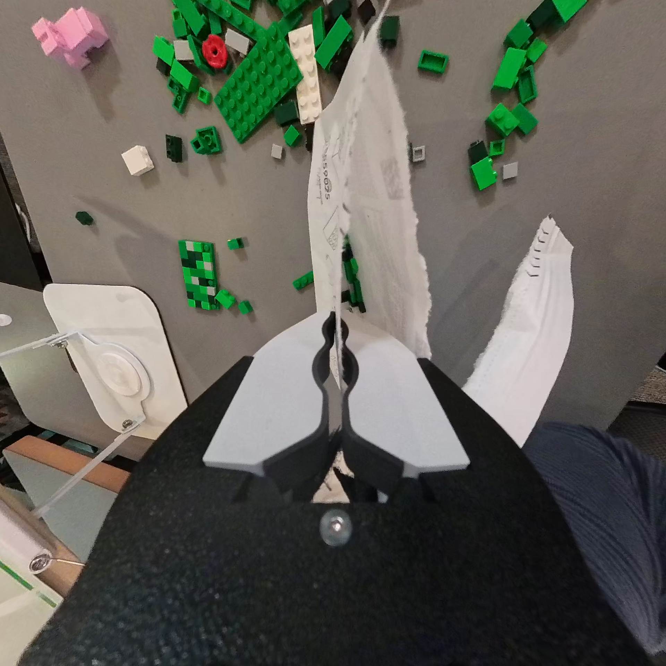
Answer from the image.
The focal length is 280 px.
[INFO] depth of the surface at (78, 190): 268 millimetres
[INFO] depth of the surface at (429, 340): 237 millimetres
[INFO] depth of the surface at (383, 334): 108 millimetres
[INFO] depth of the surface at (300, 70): 181 millimetres
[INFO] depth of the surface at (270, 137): 206 millimetres
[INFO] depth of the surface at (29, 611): 225 millimetres
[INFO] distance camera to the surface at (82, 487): 431 millimetres
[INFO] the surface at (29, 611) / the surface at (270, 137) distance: 419 millimetres
